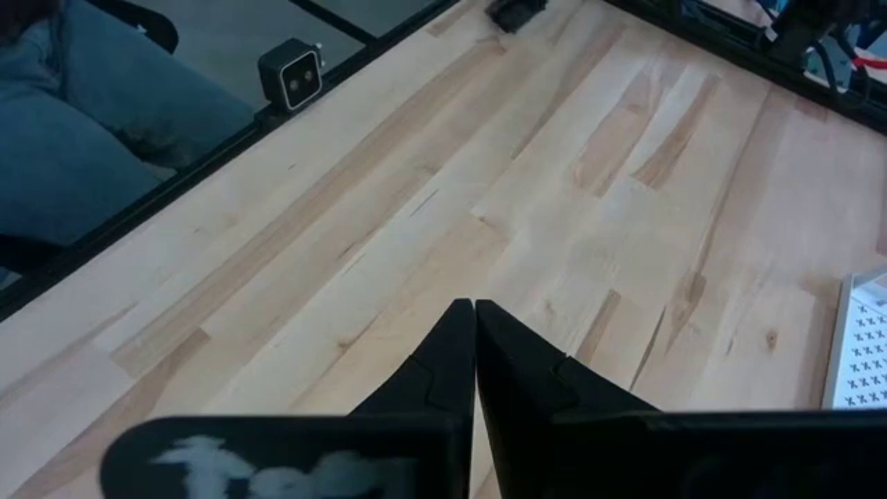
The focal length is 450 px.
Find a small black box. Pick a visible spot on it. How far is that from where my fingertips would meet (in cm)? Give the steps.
Where the fingertips would meet: pixel (483, 326), depth ≈ 10.9 cm
Small black box: pixel (291, 64), depth ≈ 37.8 cm
Ahead = object depth - fingertip depth = 37.8 - 10.9 = 26.9 cm
Right of the fingertips ≈ -13.5 cm
Down from the fingertips ≈ -17.4 cm
Total distance = √(ahead² + right² + down²) = √(26.9² + (-13.5)² + (-17.4)²) = 34.8 cm
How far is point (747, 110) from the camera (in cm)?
52.1
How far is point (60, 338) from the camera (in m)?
0.285
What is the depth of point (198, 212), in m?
0.348
